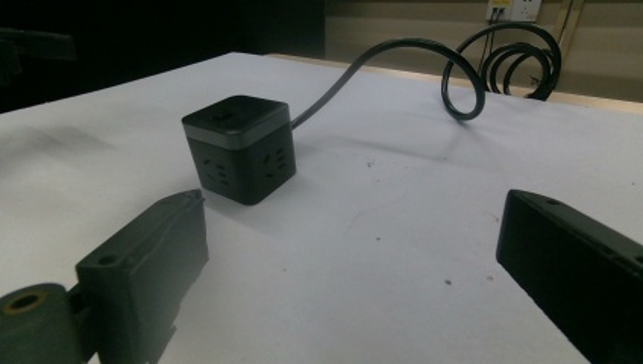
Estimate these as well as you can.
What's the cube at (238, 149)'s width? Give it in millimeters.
74 millimeters.
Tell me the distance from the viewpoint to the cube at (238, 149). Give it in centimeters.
21.0 centimeters.
